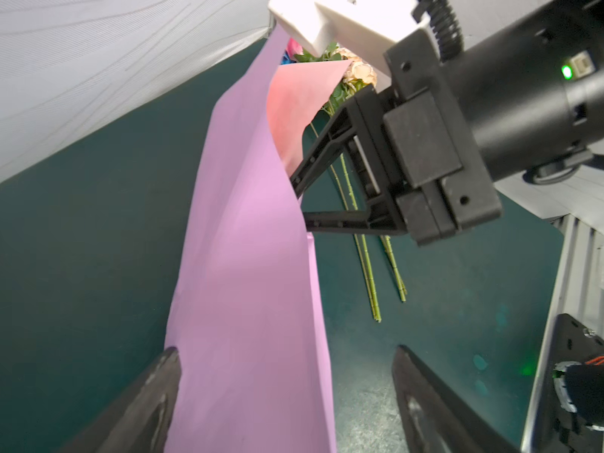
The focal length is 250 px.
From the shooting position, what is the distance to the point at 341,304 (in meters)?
0.352

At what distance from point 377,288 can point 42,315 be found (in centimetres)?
41.6

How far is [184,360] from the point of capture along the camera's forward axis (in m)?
0.153

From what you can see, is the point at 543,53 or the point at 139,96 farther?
the point at 139,96

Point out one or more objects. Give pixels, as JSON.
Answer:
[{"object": "lilac-and-pink paper sheet", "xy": [249, 255]}]

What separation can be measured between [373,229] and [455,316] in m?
0.328

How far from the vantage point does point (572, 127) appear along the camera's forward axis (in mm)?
102

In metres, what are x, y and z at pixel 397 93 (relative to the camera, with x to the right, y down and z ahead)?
(0.040, -0.053, 0.109)

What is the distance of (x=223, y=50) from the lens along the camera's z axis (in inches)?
20.35

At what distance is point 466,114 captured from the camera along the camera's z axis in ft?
0.352

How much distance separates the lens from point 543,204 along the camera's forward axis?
505 millimetres

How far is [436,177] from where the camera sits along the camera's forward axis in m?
0.102

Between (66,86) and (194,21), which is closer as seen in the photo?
(66,86)

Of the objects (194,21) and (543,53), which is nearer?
(543,53)

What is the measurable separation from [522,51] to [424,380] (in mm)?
121

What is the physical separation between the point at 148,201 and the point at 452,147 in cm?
38.0

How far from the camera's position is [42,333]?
0.270m

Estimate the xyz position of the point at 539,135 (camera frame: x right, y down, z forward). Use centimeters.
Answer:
(9.4, -3.4, 10.5)
